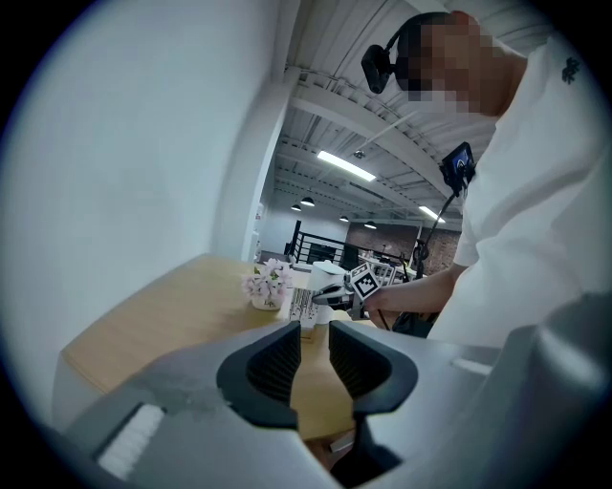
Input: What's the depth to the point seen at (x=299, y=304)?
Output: 0.43 m.
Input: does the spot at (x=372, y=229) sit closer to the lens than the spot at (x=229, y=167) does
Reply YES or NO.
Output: NO.
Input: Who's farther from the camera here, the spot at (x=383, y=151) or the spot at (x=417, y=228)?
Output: The spot at (x=417, y=228).
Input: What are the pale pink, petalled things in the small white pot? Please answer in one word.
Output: Flowers
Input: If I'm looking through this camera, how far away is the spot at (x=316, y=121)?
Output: 1.97 m.
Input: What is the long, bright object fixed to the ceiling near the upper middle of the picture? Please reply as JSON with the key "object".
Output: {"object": "ceiling light"}
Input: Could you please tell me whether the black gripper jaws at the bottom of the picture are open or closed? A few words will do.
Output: Open, with a gap between
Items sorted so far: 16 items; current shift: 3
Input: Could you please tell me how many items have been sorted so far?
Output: So far, 16 items have been sorted.
